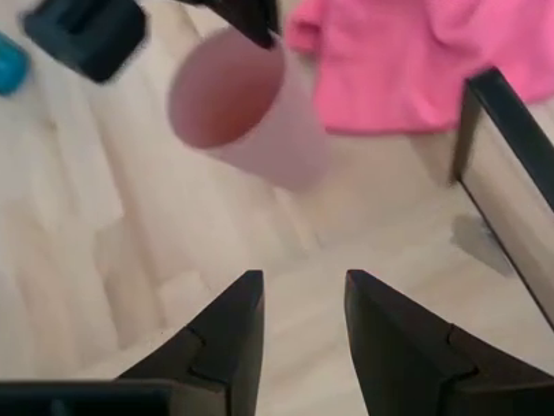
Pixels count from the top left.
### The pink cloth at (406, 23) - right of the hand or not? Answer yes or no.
yes

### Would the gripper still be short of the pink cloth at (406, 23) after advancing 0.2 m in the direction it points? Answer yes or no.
yes

